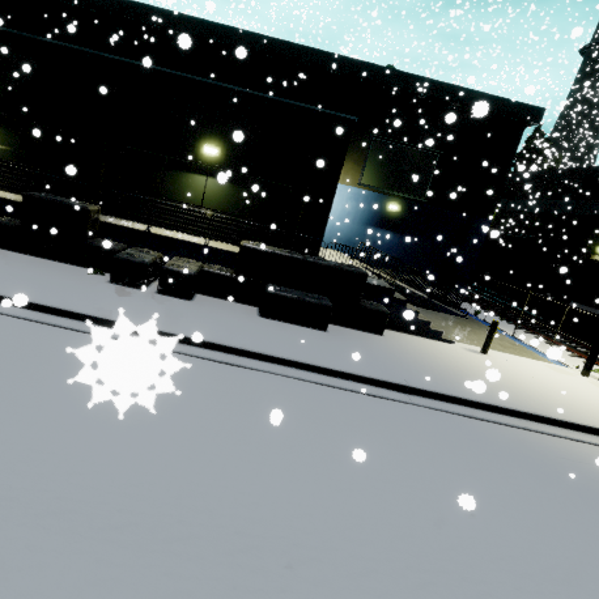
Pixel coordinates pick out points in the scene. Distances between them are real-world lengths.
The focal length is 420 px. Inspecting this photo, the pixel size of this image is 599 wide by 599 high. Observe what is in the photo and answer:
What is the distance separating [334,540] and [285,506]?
66 cm

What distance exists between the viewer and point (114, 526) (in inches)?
159

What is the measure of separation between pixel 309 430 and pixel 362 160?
18.8m

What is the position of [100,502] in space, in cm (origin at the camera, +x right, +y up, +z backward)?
(-214, -217, -426)

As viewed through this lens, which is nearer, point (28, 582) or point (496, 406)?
point (28, 582)

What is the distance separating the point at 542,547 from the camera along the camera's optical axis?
5.86 metres

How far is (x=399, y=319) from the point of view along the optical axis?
14.5 m

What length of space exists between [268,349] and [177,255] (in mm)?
5624

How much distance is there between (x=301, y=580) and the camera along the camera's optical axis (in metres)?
4.15

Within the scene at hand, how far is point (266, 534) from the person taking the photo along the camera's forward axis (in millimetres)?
4564

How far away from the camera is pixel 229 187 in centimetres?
1461

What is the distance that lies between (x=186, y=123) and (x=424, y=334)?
10.8 m

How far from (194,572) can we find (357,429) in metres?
4.22

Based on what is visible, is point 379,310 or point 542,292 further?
point 542,292

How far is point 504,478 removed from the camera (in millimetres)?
7378

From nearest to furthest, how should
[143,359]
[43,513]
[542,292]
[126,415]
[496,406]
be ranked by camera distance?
[143,359]
[43,513]
[126,415]
[496,406]
[542,292]

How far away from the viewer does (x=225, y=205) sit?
14741 mm

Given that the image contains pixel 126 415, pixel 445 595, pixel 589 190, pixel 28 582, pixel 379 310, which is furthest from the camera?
pixel 589 190

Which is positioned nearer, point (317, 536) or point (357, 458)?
point (357, 458)

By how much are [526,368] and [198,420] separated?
1187cm

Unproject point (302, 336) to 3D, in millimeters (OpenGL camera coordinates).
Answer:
(28, -985, -11138)

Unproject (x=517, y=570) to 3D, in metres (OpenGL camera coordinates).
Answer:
(2.53, -3.20, -5.26)

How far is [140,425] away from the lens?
576 centimetres
